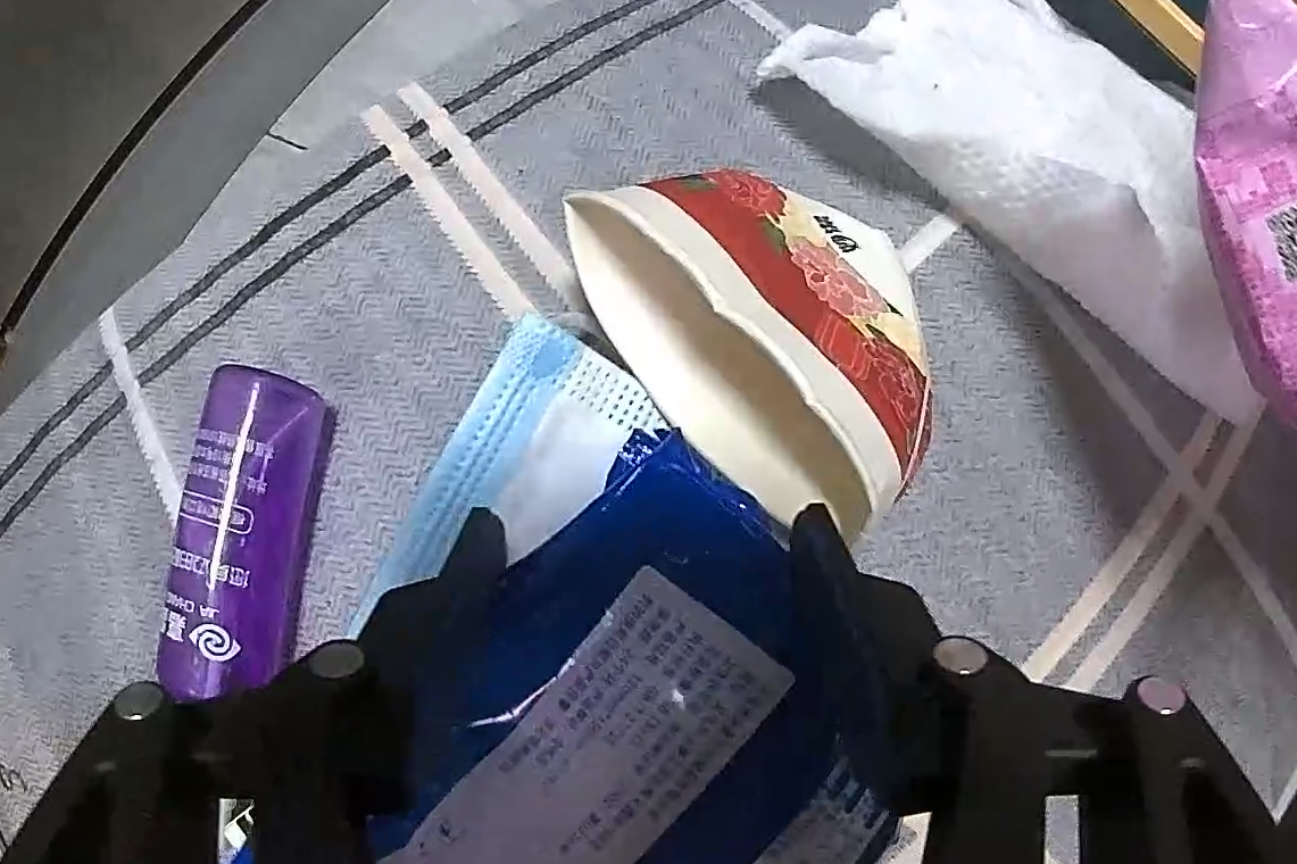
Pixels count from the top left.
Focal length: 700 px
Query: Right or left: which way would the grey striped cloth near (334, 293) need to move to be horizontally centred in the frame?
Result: right
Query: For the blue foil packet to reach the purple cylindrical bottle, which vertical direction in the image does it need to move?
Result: up
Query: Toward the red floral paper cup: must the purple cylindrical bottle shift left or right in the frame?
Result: right
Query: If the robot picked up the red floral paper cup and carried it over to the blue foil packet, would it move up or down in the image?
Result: down
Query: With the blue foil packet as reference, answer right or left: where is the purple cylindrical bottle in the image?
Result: left
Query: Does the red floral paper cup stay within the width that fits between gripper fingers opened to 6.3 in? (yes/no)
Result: yes
